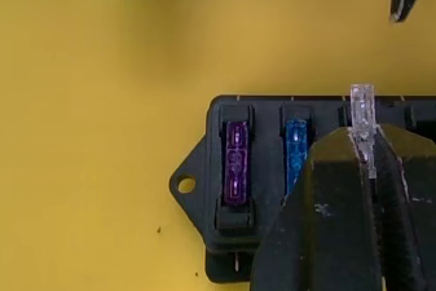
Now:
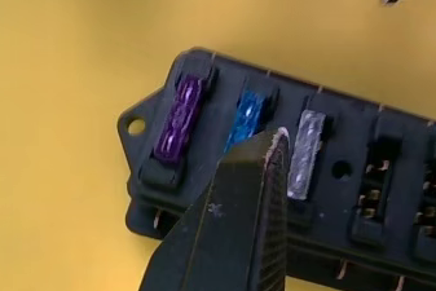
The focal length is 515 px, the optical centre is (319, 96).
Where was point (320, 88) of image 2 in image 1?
moved
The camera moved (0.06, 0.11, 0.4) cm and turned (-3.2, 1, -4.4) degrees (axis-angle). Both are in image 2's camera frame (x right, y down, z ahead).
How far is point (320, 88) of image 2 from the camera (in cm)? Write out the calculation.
In image 1: it moved, so can't triangulate
Depth by eye ≈ 13.9 cm
